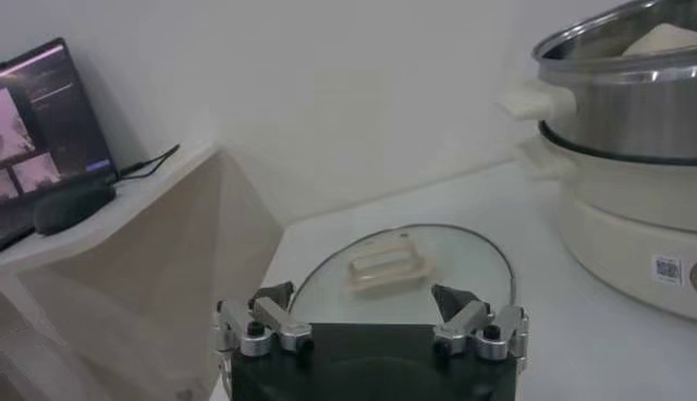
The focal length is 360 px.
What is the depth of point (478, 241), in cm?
47.3
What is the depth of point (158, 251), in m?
0.794
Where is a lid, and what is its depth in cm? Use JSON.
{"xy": [368, 286], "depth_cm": 42.7}
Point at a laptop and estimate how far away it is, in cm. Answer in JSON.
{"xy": [54, 150], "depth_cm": 65.6}
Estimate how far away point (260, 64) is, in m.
0.609
